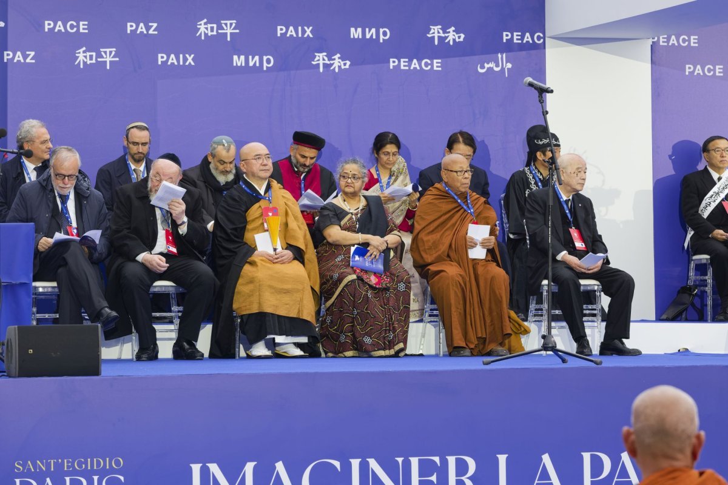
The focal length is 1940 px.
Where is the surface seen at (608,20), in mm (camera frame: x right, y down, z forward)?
(1772, -1609, 14078)

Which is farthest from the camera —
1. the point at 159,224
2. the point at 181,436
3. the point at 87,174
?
the point at 87,174

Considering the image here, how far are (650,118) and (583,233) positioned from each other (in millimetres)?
2829

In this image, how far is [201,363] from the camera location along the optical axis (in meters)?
9.81

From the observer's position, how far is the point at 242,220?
1153cm

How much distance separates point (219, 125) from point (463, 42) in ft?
6.81

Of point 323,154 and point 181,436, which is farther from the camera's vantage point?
point 323,154

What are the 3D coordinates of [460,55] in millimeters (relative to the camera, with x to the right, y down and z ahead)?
(740, -1431, 14836)

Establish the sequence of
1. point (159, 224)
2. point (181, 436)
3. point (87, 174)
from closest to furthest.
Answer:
point (181, 436) < point (159, 224) < point (87, 174)

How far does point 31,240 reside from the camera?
9484 millimetres

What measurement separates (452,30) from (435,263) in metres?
3.35

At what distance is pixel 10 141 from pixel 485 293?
3644 mm

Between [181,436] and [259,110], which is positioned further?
[259,110]

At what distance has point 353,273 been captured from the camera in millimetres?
11289

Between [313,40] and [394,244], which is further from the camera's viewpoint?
[313,40]

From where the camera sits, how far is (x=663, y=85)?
15.4 m

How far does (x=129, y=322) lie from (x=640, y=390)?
148 inches

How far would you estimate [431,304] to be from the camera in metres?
12.5

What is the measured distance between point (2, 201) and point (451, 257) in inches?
110

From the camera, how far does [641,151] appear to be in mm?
15148

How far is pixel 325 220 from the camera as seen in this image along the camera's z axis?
464 inches

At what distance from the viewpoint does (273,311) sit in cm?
1088

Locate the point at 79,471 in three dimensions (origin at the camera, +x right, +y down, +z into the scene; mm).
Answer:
(-1060, 856, 7234)
